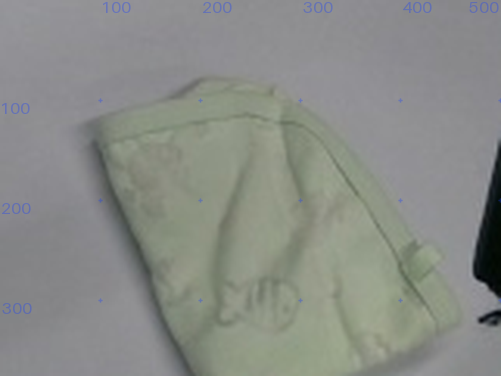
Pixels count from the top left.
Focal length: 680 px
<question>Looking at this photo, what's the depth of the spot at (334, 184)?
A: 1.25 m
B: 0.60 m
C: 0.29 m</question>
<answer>C: 0.29 m</answer>
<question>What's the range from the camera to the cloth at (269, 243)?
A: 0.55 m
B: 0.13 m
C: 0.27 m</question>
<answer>C: 0.27 m</answer>
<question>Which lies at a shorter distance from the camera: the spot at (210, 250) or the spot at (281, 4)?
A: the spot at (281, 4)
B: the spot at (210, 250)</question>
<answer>B: the spot at (210, 250)</answer>
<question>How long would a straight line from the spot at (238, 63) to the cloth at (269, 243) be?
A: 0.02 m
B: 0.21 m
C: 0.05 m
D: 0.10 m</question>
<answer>D: 0.10 m</answer>
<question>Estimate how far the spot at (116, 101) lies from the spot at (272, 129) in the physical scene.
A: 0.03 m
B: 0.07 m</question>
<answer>B: 0.07 m</answer>
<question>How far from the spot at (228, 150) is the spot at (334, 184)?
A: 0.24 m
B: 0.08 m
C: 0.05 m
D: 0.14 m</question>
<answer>C: 0.05 m</answer>
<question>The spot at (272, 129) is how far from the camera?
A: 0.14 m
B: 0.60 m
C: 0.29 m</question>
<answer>C: 0.29 m</answer>
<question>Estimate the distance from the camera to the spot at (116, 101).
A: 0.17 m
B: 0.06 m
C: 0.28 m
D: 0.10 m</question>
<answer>C: 0.28 m</answer>
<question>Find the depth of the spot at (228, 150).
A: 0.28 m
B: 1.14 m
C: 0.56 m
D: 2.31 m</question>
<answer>A: 0.28 m</answer>
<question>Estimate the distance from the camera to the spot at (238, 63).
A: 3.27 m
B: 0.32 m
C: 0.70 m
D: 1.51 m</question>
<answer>B: 0.32 m</answer>
